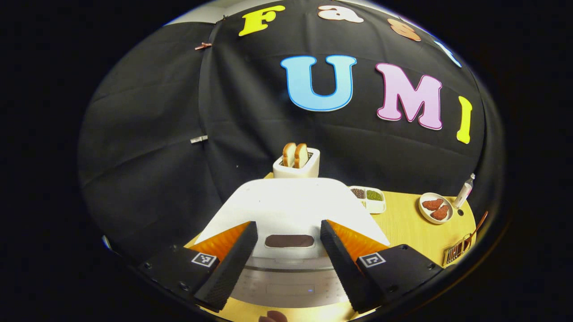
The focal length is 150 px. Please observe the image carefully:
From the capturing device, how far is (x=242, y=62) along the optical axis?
0.527 meters

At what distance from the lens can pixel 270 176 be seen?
2.365 feet

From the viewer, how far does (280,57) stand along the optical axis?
1.544 feet

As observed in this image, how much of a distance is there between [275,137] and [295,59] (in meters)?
0.438

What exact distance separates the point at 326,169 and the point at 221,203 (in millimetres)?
793

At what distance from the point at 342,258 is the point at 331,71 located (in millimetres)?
636

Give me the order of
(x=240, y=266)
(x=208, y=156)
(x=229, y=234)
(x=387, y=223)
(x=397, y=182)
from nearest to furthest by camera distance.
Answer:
(x=240, y=266)
(x=229, y=234)
(x=387, y=223)
(x=397, y=182)
(x=208, y=156)

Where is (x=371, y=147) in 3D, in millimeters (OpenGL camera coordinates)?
(368, 77, -529)

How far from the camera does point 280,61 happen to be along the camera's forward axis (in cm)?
48.3

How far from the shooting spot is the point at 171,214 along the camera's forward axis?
612 millimetres

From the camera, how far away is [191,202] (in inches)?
29.33

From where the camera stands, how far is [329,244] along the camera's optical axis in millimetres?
113

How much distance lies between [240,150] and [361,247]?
2.515 ft

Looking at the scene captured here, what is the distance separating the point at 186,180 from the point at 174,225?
1.193 ft

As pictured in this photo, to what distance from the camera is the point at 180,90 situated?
0.529m

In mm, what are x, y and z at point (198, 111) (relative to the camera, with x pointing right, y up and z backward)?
(-514, 355, -681)

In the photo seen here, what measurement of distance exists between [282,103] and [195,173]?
2.225 feet

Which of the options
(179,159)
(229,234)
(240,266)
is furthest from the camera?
(179,159)

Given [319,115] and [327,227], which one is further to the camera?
[319,115]

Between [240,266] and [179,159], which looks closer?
[240,266]

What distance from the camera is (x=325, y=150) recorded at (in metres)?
0.613

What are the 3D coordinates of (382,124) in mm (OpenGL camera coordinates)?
(397, 183, -468)

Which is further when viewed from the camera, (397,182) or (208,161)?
(208,161)
